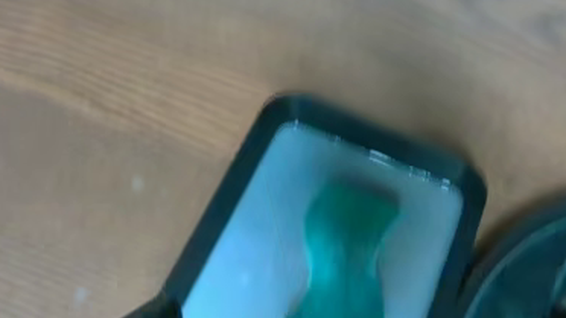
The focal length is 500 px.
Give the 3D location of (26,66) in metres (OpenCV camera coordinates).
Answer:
(-0.221, -0.082, 0.471)

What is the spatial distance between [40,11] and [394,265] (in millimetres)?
397

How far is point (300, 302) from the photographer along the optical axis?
37.6cm

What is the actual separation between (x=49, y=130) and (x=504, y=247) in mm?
387

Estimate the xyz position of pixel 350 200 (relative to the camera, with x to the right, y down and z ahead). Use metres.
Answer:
(0.052, 0.031, 0.371)

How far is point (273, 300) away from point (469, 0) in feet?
1.129

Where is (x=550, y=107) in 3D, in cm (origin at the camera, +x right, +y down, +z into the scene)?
(24.8, -4.8, 42.5)

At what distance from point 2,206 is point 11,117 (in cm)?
7.8

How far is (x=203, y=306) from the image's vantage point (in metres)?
0.380

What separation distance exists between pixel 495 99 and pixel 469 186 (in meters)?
0.100

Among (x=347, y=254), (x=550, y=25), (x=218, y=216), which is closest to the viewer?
(x=347, y=254)

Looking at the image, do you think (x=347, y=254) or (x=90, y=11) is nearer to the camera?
(x=347, y=254)

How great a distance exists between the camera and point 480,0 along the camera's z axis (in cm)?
47.4

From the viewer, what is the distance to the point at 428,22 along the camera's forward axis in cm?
46.8

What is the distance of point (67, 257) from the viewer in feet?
1.323

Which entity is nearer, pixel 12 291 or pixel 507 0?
pixel 12 291

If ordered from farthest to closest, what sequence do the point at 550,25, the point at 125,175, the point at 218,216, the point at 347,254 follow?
the point at 550,25 > the point at 125,175 > the point at 218,216 > the point at 347,254

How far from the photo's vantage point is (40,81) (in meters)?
0.465

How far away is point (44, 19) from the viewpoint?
0.490m

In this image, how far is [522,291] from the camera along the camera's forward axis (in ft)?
1.190

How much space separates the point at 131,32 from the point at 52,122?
0.347 ft

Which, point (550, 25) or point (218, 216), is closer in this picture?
point (218, 216)

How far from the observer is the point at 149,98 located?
45.2 centimetres
